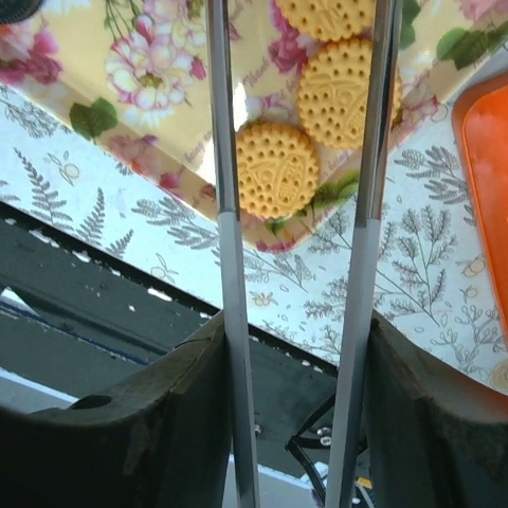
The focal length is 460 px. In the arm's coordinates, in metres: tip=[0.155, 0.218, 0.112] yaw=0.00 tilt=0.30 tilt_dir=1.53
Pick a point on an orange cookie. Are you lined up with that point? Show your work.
Orange cookie: pixel (329, 20)
Where the gripper would land: (298, 192)
Gap right in the image ≈ 0.014 m
Gap up in the image ≈ 0.077 m
Image right, in the arm's axes = (cos(yaw), sin(yaw)) = (cos(0.00), sin(0.00)) = (1.000, 0.000)
Image up, in the arm's axes = (-sin(yaw), cos(yaw)) = (0.000, 1.000)
Move = gap right * image right + gap up * image up = 0.014 * (1.000, 0.000) + 0.077 * (0.000, 1.000) = (0.014, 0.077) m
Target = tip + move = (0.155, 0.218) + (0.014, 0.077) = (0.169, 0.295) m
Distance to move = sqrt(0.014^2 + 0.077^2) = 0.078 m
Lined up (within 0.02 m)? 0.078 >= 0.02, so no
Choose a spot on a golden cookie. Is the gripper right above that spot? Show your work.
Golden cookie: pixel (276, 156)
Where the gripper would land: (298, 192)
Gap right in the image ≈ -0.010 m
Gap up in the image ≈ 0.019 m
Image right, in the arm's axes = (cos(yaw), sin(yaw)) = (cos(0.00), sin(0.00)) = (1.000, 0.000)
Image up, in the arm's axes = (-sin(yaw), cos(yaw)) = (0.000, 1.000)
Move = gap right * image right + gap up * image up = -0.010 * (1.000, 0.000) + 0.019 * (0.000, 1.000) = (-0.010, 0.019) m
Target = tip + move = (0.155, 0.218) + (-0.010, 0.019) = (0.145, 0.237) m
Distance to move = sqrt((-0.010)^2 + 0.019^2) = 0.021 m
Lined up (within 0.02 m)? 0.021 >= 0.02, so no
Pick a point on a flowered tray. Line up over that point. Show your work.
Flowered tray: pixel (102, 58)
Where the gripper would land: (298, 192)
Gap right in the image ≈ -0.087 m
Gap up in the image ≈ 0.062 m
Image right, in the arm's axes = (cos(yaw), sin(yaw)) = (cos(0.00), sin(0.00)) = (1.000, 0.000)
Image up, in the arm's axes = (-sin(yaw), cos(yaw)) = (0.000, 1.000)
Move = gap right * image right + gap up * image up = -0.087 * (1.000, 0.000) + 0.062 * (0.000, 1.000) = (-0.087, 0.062) m
Target = tip + move = (0.155, 0.218) + (-0.087, 0.062) = (0.068, 0.280) m
Distance to move = sqrt((-0.087)^2 + 0.062^2) = 0.107 m
Already lined up (within 0.02 m)? 0.107 >= 0.02, so no
